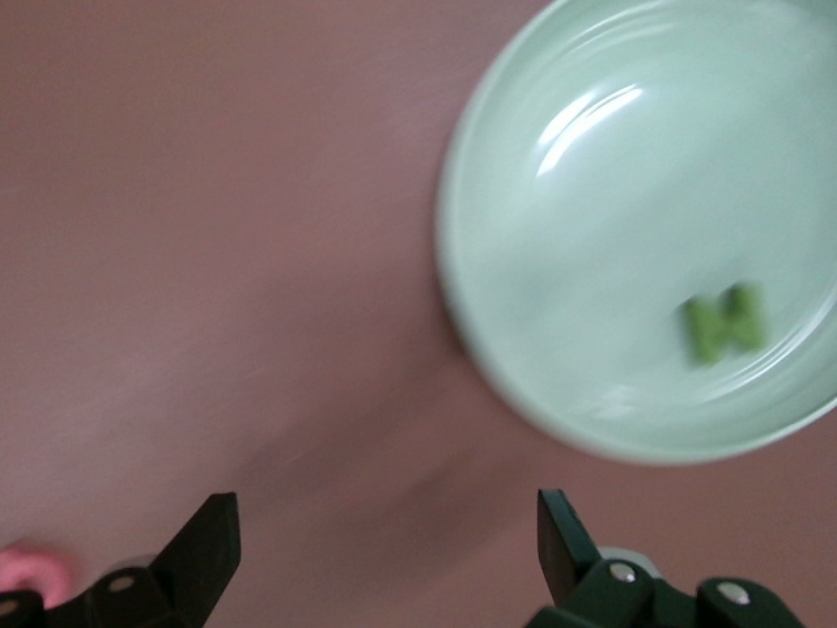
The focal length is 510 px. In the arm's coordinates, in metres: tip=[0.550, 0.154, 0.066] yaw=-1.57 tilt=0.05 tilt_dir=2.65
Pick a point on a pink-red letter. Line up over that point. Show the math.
Pink-red letter: pixel (24, 571)
Spot straight below the gripper: (400, 420)
Gap right in the picture ≈ -0.183 m
Gap up in the picture ≈ -0.074 m
Picture right, in the arm's axes = (cos(yaw), sin(yaw)) = (cos(-1.57), sin(-1.57)) = (0.001, -1.000)
Picture up, in the arm's axes = (-sin(yaw), cos(yaw)) = (1.000, 0.001)
Move = gap right * picture right + gap up * picture up = -0.183 * (0.001, -1.000) + (-0.074) * (1.000, 0.001) = (-0.074, 0.183) m
Goal = tip + move = (0.550, 0.154) + (-0.074, 0.183) = (0.476, 0.337) m
Length of the move = sqrt((-0.074)^2 + 0.183^2) = 0.197 m
Lined up to begin with (within 0.02 m)? 0.197 >= 0.02, so no
